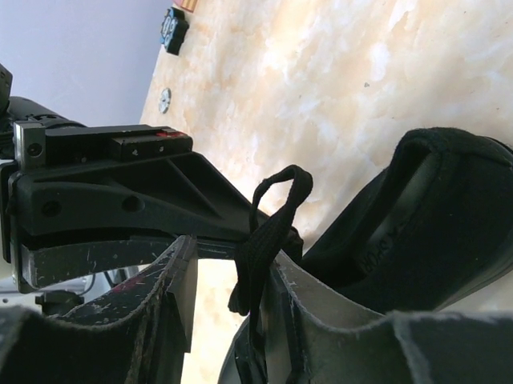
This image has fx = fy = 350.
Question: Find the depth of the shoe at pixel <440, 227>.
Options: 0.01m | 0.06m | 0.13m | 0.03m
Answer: 0.13m

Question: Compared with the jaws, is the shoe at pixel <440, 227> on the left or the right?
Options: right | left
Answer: right

